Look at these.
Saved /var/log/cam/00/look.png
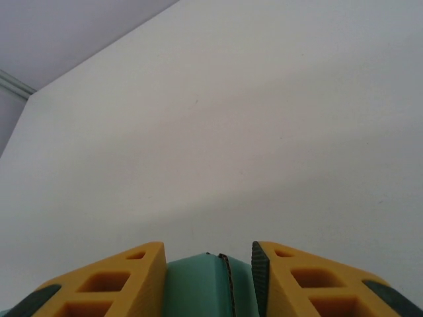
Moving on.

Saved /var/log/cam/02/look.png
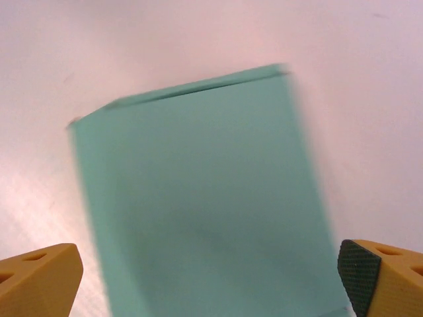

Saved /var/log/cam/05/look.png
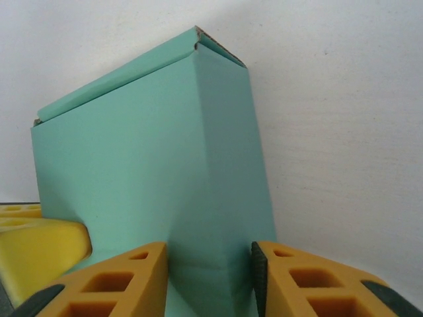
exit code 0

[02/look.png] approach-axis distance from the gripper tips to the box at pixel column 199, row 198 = 76 mm
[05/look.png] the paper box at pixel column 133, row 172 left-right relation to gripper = left
